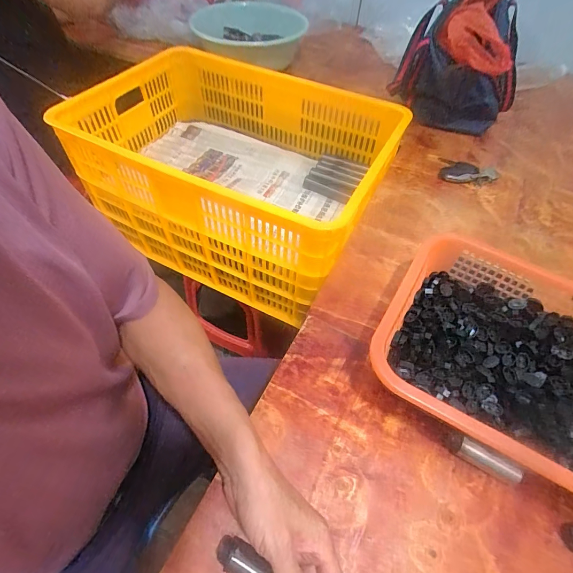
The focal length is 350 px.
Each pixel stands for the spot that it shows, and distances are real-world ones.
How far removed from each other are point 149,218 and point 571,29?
3.630 feet

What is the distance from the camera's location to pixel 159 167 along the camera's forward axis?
0.54 m

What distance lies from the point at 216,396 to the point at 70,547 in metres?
0.19

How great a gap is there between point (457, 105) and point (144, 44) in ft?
2.52

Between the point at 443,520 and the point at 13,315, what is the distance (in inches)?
16.95

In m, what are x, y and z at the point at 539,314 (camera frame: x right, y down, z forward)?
(0.333, 0.036, 0.456)

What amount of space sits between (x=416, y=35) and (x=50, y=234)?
1.07m

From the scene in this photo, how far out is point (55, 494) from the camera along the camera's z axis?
0.28 m

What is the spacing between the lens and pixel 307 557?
0.31 meters

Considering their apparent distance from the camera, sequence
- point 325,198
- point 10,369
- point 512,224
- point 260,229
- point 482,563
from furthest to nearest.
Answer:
point 325,198 → point 512,224 → point 260,229 → point 482,563 → point 10,369

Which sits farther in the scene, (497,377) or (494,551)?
(497,377)

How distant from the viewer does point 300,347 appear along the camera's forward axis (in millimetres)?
470

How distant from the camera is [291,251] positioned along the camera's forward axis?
562 millimetres

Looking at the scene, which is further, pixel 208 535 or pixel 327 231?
pixel 327 231

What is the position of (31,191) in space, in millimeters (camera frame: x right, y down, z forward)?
(-178, -67, 242)

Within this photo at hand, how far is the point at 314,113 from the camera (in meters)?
0.78

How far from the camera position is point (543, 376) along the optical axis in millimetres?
424

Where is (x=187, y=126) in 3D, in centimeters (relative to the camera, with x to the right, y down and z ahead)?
(-24.9, -40.2, 86.9)

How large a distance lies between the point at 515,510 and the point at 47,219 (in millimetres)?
522

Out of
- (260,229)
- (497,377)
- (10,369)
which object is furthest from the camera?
(260,229)

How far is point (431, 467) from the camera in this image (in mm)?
392

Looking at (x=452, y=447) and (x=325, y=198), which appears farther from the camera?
(x=325, y=198)

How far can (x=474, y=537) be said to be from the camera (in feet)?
1.16
